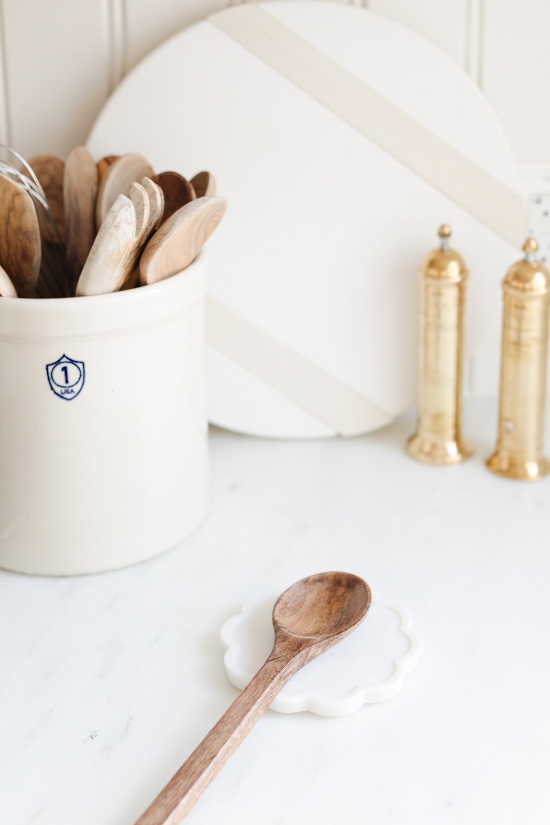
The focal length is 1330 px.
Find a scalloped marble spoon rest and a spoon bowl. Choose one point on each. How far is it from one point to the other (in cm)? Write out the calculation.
Scalloped marble spoon rest: at (333, 670), depth ≈ 84.7 cm
Spoon bowl: at (322, 606), depth ≈ 88.9 cm
Difference in the image plane ≈ 3.5 cm
Depth difference = 88.9 - 84.7 = 4.2 cm
Distance = sqrt(difference in the image plane^2 + depth difference^2) = sqrt(3.5^2 + 4.2^2) = 5.5 cm
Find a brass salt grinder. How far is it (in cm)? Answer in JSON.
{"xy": [439, 357], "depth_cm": 107.0}
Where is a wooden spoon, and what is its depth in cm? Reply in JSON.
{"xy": [79, 210], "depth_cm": 99.0}
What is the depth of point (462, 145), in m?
1.069
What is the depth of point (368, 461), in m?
1.109
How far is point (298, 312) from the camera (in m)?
1.107
